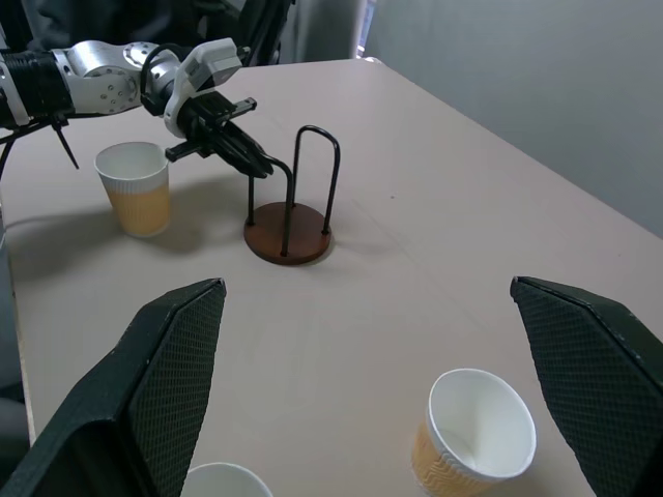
camera depth of pixel (39,309):
14.5 inches
viewer distance to pixel (552,297):
3.3 inches
depth reading for pixel (183,375):
2.9 inches
additional distance pixel (338,339) beyond pixel (651,442):
12.9 inches
pixel (445,456) to pixel (39,309) straight line:
14.3 inches
range to pixel (631,410):
2.5 inches
pixel (445,456) camera depth:
10.2 inches
